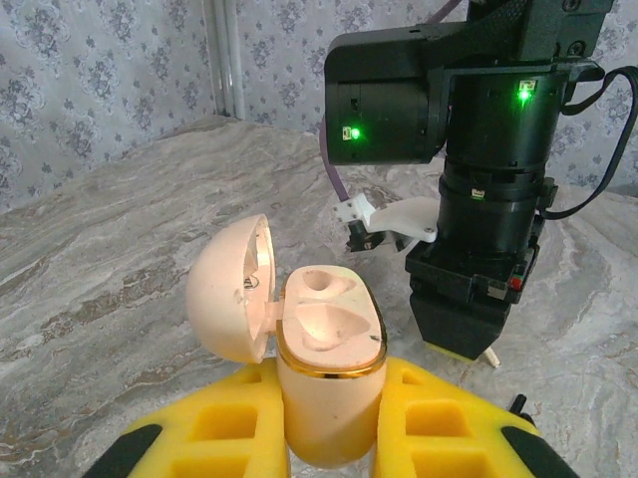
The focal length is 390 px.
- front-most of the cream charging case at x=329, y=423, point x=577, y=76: The cream charging case at x=329, y=423
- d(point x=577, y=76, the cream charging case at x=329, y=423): 203mm
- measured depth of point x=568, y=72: 182mm
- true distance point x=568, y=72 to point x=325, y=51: 552mm
